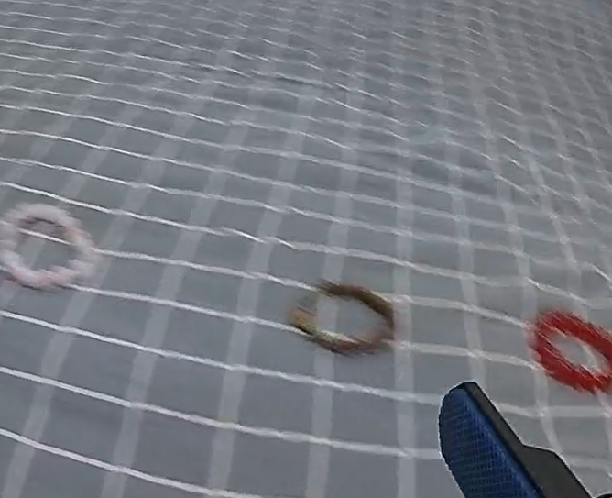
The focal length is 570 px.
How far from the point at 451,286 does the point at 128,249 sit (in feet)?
0.73

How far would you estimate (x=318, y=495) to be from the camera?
0.27 m

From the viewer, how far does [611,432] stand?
0.32 meters

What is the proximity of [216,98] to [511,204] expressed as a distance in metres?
0.29

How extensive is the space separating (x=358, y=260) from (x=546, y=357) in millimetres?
149

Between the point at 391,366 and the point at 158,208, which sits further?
the point at 158,208

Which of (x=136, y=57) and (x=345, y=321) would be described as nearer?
(x=345, y=321)

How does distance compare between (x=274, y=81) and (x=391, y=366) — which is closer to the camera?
(x=391, y=366)

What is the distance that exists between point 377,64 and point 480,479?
0.61 meters

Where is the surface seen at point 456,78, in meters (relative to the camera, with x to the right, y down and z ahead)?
(0.189, -0.205, 0.655)

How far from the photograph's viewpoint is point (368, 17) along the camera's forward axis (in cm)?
73.4

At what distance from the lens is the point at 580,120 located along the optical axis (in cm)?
64.4

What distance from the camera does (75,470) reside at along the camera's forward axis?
248 mm

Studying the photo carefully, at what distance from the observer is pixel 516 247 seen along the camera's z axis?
1.445 ft

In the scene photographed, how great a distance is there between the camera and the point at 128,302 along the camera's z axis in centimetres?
32.8

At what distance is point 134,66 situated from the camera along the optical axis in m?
0.55

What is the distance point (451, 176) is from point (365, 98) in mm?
139

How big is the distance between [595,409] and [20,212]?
41.6 cm

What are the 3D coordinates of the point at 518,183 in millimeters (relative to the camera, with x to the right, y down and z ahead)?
(206, -61, 515)

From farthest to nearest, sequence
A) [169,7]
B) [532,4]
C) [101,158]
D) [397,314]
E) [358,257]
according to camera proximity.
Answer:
[532,4] > [169,7] > [101,158] > [358,257] > [397,314]

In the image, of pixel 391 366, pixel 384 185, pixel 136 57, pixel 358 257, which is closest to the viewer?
pixel 391 366

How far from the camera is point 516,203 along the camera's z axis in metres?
0.49

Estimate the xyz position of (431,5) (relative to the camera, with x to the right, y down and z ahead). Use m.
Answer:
(0.203, -0.366, 0.795)
